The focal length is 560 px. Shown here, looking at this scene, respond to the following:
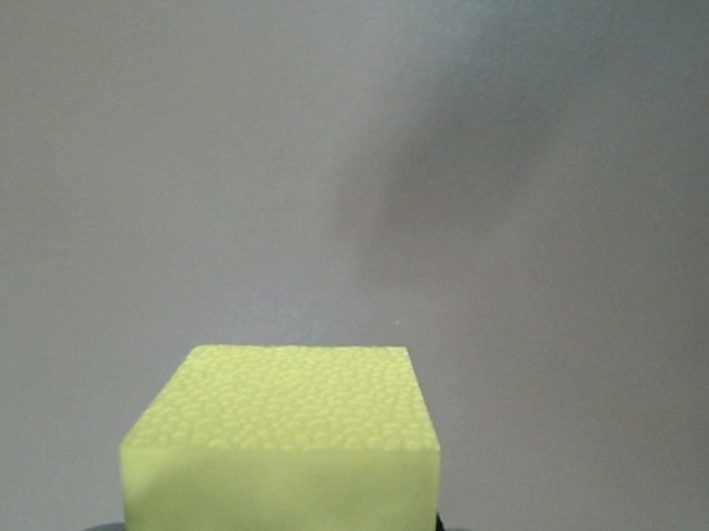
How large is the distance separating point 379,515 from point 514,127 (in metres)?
0.275

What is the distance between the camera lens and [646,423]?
1.150ft

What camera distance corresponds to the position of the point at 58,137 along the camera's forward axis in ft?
1.134

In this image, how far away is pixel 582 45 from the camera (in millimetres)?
324

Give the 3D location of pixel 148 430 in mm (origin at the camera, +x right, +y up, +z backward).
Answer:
(-41, -32, -106)

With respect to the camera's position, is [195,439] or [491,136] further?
[491,136]

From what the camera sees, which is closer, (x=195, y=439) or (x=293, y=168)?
(x=195, y=439)

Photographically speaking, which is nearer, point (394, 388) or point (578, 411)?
point (394, 388)

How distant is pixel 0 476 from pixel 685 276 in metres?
0.476

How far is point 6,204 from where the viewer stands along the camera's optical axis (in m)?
0.353

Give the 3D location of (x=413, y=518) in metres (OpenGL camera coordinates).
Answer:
(0.011, -0.048, -0.103)

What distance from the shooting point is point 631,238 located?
1.103 ft

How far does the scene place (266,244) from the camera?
1.141 ft

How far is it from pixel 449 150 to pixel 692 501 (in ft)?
0.893

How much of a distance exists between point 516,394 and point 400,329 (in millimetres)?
84

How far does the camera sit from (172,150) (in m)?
0.343

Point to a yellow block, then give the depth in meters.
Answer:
(282, 455), 0.100 meters

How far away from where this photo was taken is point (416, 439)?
10.5 centimetres
